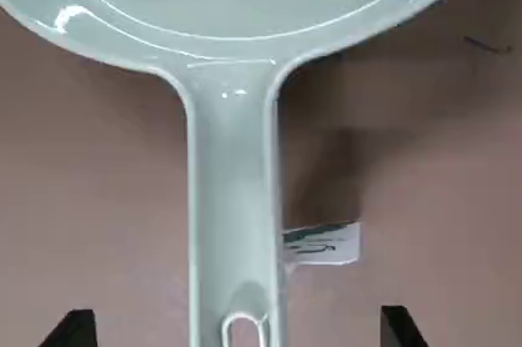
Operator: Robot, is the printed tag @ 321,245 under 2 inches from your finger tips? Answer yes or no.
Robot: no
